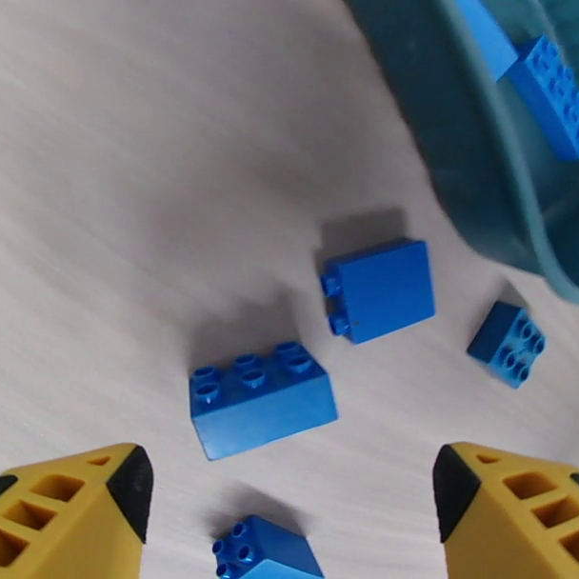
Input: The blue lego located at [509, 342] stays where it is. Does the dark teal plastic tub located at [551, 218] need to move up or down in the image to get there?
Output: Down.
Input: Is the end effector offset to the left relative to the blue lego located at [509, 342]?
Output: Yes.
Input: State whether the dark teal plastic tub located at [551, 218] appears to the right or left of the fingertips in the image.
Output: Right.
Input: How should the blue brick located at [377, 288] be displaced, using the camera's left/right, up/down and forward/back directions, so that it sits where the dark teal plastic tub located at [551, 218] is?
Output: 117 millimetres to the right / 38 millimetres up / 37 millimetres forward.
